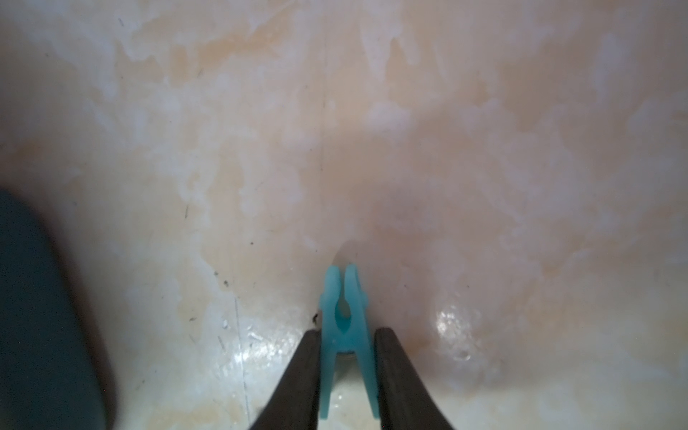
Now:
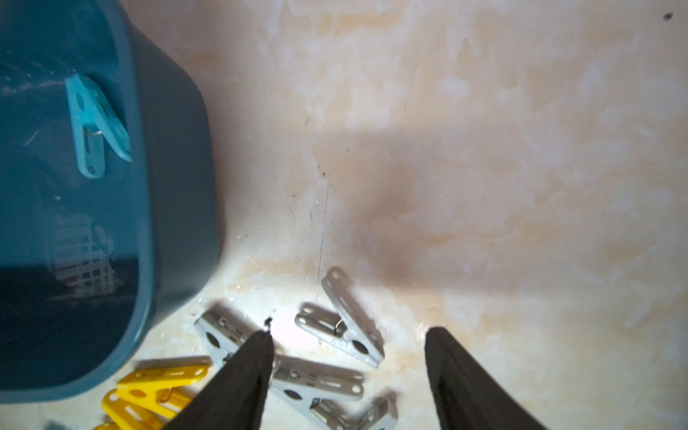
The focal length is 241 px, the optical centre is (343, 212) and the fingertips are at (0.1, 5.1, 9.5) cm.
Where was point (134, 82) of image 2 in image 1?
out of view
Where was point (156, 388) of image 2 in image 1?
out of view
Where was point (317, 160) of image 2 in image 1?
[213, 265]
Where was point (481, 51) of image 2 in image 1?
[422, 55]
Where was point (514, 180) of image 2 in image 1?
[505, 245]
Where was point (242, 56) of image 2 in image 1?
[76, 137]
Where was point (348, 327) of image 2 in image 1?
out of view
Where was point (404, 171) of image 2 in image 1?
[338, 260]
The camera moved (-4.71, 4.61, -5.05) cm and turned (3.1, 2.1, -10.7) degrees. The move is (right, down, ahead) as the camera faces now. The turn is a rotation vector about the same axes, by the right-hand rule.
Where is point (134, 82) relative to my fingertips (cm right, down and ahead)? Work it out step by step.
Same point in image 1: out of view, so can't triangulate
Depth by eye: about 8.8 cm
Right of the camera: about -7.7 cm
Down from the camera: about -4.5 cm
From the fingertips = (right, down, depth) - fingertips = (-7.7, -4.5, 8.8) - (0.1, 5.1, 9.5) = (-7.8, -9.6, -0.7) cm
If I closed now, would that point be between the fingertips? no
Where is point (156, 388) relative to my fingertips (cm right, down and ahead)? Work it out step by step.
Same point in image 1: out of view, so can't triangulate
Depth by eye: about 15.0 cm
Right of the camera: about -11.7 cm
Down from the camera: about 10.2 cm
From the fingertips = (right, down, depth) - fingertips = (-11.7, 10.2, 15.0) - (0.1, 5.1, 9.5) = (-11.8, 5.1, 5.5) cm
If I closed now, would that point be between the fingertips? no
